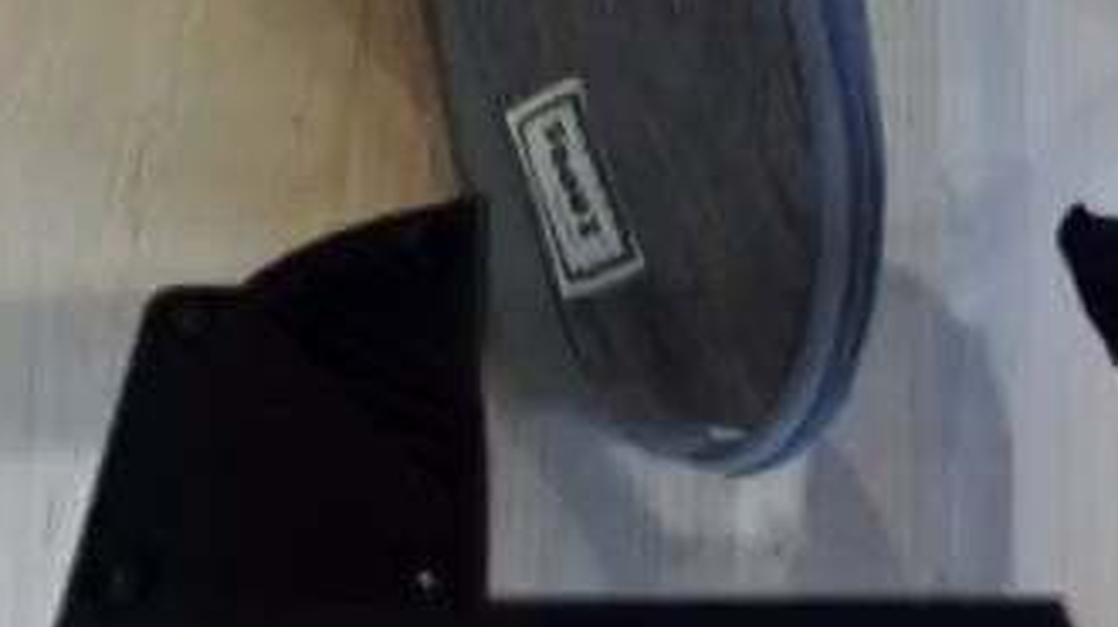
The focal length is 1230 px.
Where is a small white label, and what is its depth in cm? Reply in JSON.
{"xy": [594, 252], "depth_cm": 22.6}
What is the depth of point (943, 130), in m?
0.29
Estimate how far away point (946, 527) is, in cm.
27.3
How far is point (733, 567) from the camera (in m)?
0.26
